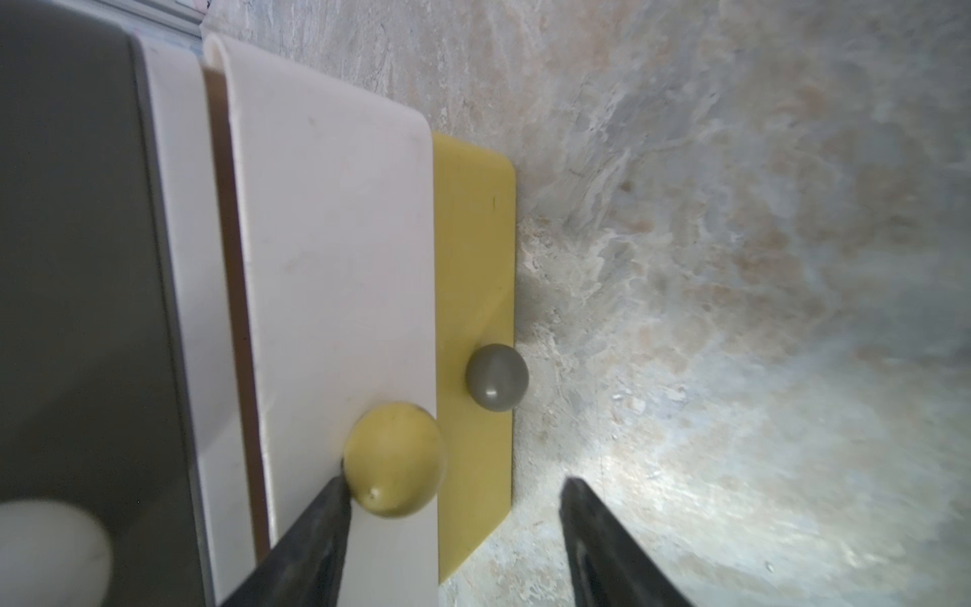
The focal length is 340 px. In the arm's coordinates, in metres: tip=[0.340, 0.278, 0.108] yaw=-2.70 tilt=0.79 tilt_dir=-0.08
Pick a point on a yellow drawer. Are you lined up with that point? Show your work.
Yellow drawer: at (473, 237)
Spot straight below the gripper: (595, 400)
Gap right in the picture ≈ -0.037 m
Gap up in the picture ≈ 0.072 m
Picture right, in the arm's axes = (cos(yaw), sin(yaw)) = (cos(-2.70), sin(-2.70)) = (-0.904, -0.427)
Picture up, in the arm's axes = (-sin(yaw), cos(yaw)) = (0.427, -0.904)
Move = gap right × picture right + gap up × picture up = -0.037 × (-0.904, -0.427) + 0.072 × (0.427, -0.904) = (0.064, -0.049) m
Target = tip + move = (0.340, 0.278) + (0.064, -0.049) = (0.404, 0.229) m
Distance to move = √(0.064² + (-0.049)²) = 0.081 m
Lined up (within 0.02 m)? 0.081 ≥ 0.02, so no
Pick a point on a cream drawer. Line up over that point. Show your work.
Cream drawer: at (336, 262)
Spot straight below the gripper: (595, 400)
Gap right in the picture ≈ -0.025 m
Gap up in the picture ≈ 0.062 m
Picture right, in the arm's axes = (cos(yaw), sin(yaw)) = (cos(-2.70), sin(-2.70)) = (-0.904, -0.427)
Picture up, in the arm's axes = (-sin(yaw), cos(yaw)) = (0.427, -0.904)
Move = gap right × picture right + gap up × picture up = -0.025 × (-0.904, -0.427) + 0.062 × (0.427, -0.904) = (0.049, -0.045) m
Target = tip + move = (0.340, 0.278) + (0.049, -0.045) = (0.389, 0.233) m
Distance to move = √(0.049² + (-0.045)²) = 0.067 m
Lined up already (within 0.02 m)? 0.067 ≥ 0.02, so no
